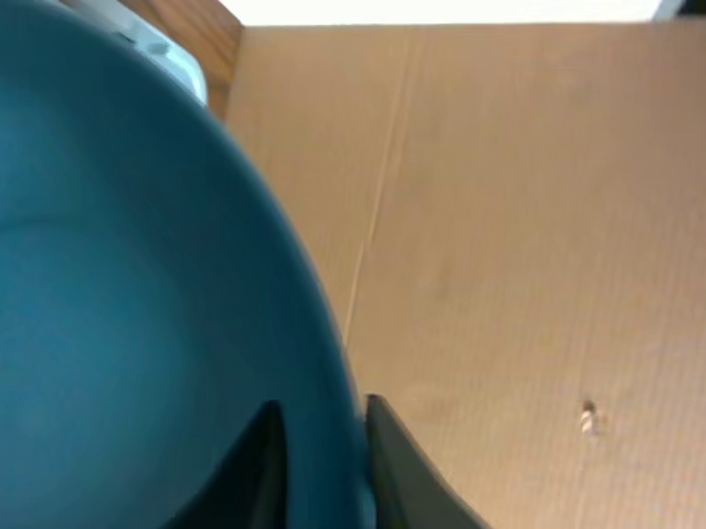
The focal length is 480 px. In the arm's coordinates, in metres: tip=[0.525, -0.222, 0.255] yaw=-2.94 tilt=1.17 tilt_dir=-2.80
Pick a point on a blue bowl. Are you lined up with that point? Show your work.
Blue bowl: pixel (88, 315)
Where the gripper would land if lowered vertically: (12, 351)
Gap right in the image ≈ 0.011 m
Gap up in the image ≈ 0.009 m
Image right, in the arm's axes = (cos(yaw), sin(yaw)) = (cos(-2.94), sin(-2.94)) = (-0.980, -0.200)
Image up, in the arm's axes = (-sin(yaw), cos(yaw)) = (0.200, -0.980)
Move = gap right × image right + gap up × image up = 0.011 × (-0.980, -0.200) + 0.009 × (0.200, -0.980) = (-0.009, -0.011) m
Goal = tip + move = (0.525, -0.222) + (-0.009, -0.011) = (0.516, -0.233) m
Distance to move = √((-0.009)² + (-0.011)²) = 0.014 m
Lined up (within 0.02 m)? 0.014 < 0.02, so yes
